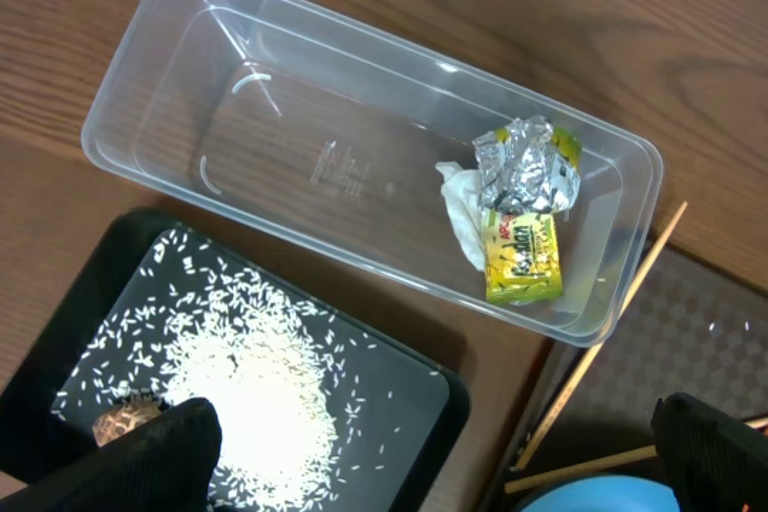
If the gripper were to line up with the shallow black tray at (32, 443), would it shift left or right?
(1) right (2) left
2
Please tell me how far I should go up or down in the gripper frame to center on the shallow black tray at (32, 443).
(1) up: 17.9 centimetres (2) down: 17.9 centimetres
2
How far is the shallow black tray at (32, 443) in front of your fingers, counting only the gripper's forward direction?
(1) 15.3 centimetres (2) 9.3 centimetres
1
